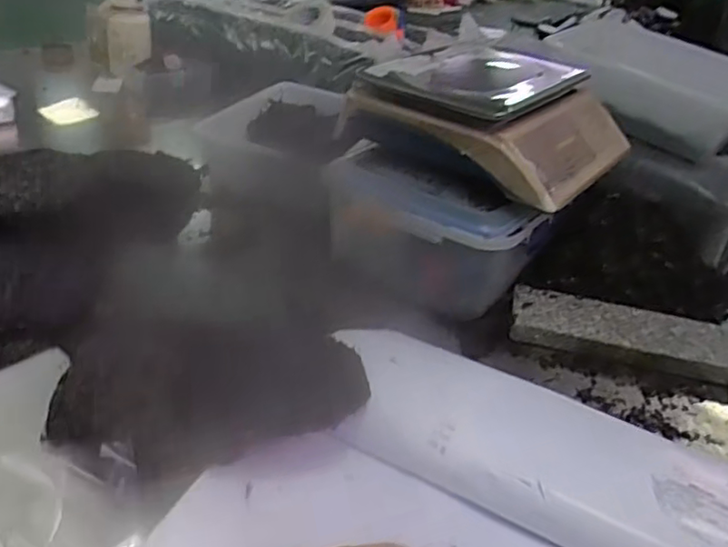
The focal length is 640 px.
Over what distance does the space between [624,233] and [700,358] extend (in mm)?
226

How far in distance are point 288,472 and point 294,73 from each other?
1.053 metres

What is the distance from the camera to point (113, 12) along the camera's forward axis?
4.888ft

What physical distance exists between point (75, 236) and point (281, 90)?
47.0cm

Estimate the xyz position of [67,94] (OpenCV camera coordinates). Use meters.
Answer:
(-0.778, -0.468, 1.676)

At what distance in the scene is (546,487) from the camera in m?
0.576

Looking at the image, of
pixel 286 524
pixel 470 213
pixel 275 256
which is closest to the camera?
pixel 286 524

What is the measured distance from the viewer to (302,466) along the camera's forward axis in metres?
0.600

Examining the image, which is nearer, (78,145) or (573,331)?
(573,331)

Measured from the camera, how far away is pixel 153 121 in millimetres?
1471

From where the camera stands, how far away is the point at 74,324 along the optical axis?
770 millimetres

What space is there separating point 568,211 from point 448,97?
258 mm

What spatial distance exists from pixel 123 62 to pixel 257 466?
49.42 inches

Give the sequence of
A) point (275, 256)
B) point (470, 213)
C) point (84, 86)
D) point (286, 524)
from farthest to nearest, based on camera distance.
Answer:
point (84, 86) > point (275, 256) > point (470, 213) > point (286, 524)

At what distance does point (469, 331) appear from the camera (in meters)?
0.860

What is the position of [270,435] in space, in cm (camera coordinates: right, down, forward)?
(-9.0, 15.6, 61.7)

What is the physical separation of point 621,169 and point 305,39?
30.88 inches

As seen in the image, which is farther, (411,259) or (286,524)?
(411,259)

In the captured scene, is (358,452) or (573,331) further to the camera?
(573,331)

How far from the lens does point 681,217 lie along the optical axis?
108.3cm

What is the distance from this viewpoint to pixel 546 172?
32.02 inches

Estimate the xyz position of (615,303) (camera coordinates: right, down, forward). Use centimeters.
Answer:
(35.8, 4.3, 90.9)

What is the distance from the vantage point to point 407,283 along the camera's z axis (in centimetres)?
84.5
